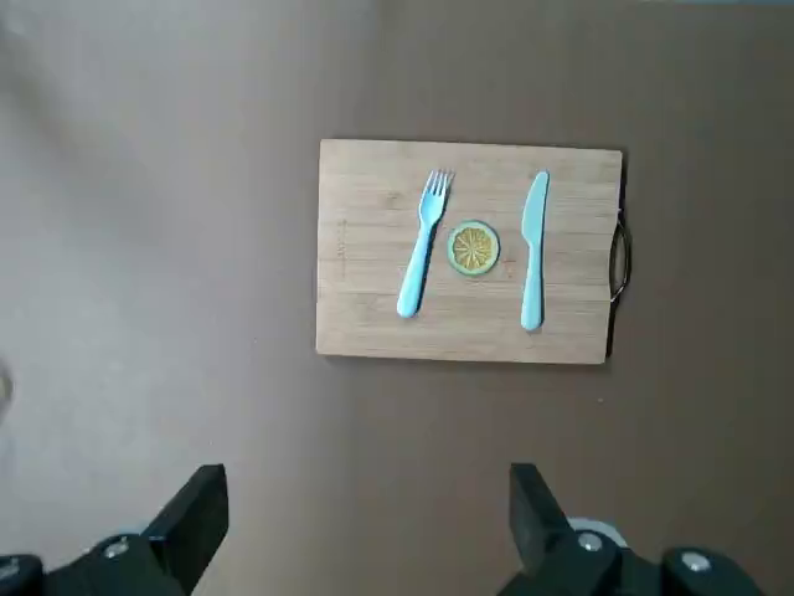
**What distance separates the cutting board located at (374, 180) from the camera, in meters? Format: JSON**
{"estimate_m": 0.536}

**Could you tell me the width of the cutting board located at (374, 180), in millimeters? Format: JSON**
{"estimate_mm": 331}

